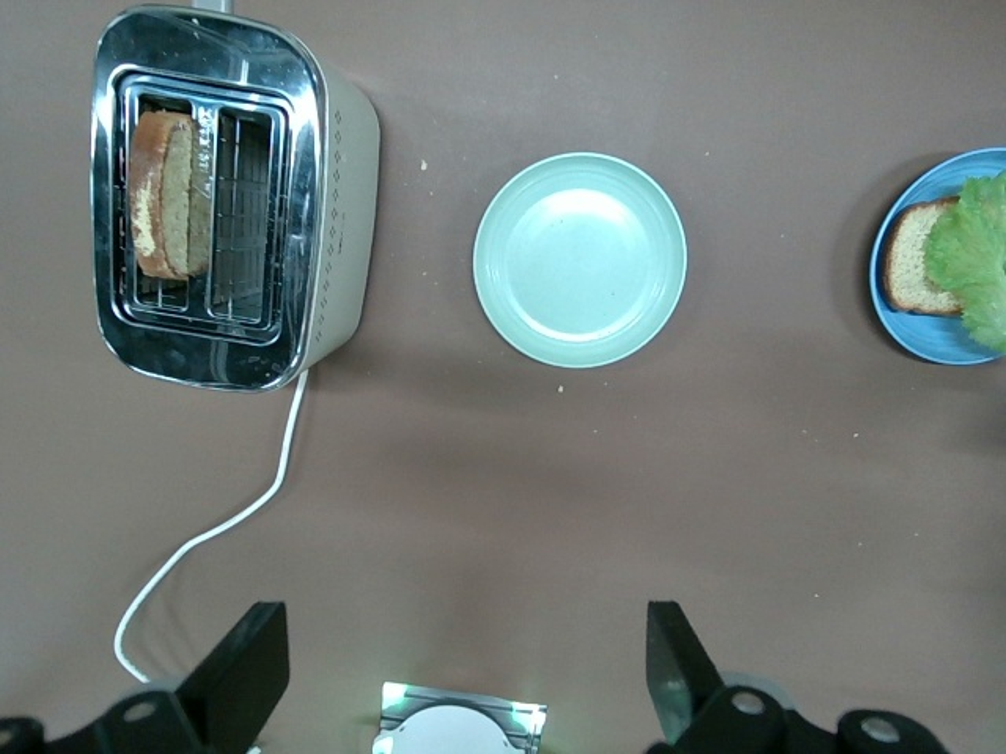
To guide a person at the camera from the toaster located at <288, 132> to the slice located at <909, 289>, do I say go right or left?
Right.
If my eyes are on the toaster located at <288, 132> and I'm where the camera is, should I glance right or left to spot the slice located at <909, 289>?
Right.
